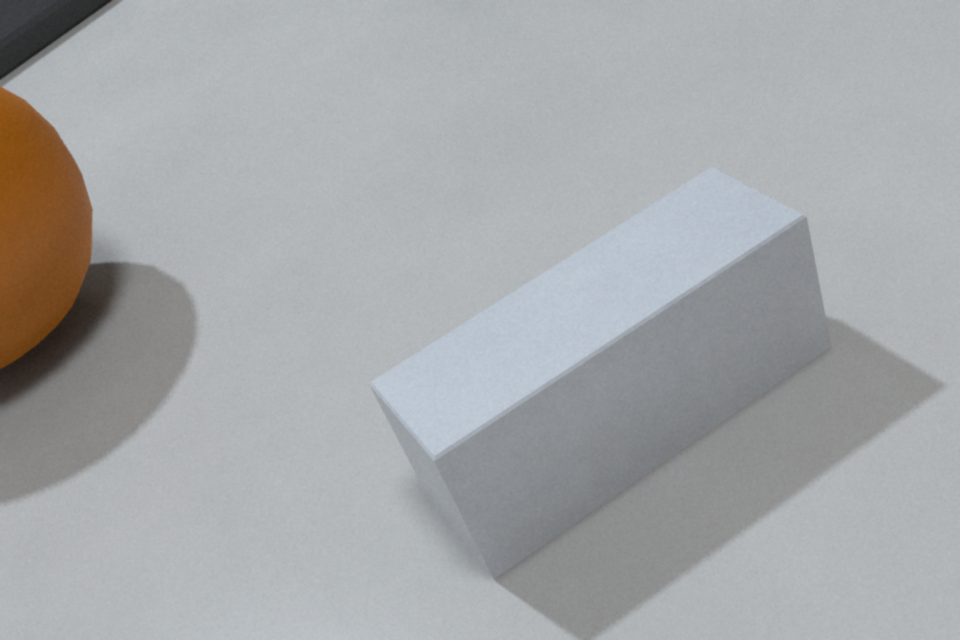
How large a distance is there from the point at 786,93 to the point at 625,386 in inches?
4.55

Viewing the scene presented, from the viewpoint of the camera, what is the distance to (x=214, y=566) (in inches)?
8.46

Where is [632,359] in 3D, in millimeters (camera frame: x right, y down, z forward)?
(24, 6, 184)

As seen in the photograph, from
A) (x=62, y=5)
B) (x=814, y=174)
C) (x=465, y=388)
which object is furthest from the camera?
(x=62, y=5)

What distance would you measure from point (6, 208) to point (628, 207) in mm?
134

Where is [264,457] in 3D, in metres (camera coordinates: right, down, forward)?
(-0.042, 0.027, 0.233)

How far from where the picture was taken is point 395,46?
1.182 ft

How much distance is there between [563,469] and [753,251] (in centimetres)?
4.5

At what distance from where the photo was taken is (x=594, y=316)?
18.7cm

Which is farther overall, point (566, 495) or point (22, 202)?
point (22, 202)

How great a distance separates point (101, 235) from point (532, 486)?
18.8 cm

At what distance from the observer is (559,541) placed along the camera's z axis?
0.193m

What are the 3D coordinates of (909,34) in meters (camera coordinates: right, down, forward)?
(0.099, -0.066, 0.274)

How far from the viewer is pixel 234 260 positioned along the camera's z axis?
295mm

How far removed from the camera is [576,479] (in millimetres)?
190

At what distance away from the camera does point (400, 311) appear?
25.6 cm

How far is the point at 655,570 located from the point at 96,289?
182 mm

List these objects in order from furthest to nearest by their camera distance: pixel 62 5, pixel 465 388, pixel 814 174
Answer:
pixel 62 5
pixel 814 174
pixel 465 388

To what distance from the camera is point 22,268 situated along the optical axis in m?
0.260

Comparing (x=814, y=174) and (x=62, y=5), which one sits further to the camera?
(x=62, y=5)

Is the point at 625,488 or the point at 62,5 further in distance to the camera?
the point at 62,5

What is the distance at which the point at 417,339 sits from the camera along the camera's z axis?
0.808ft

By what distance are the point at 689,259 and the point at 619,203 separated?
7.2cm
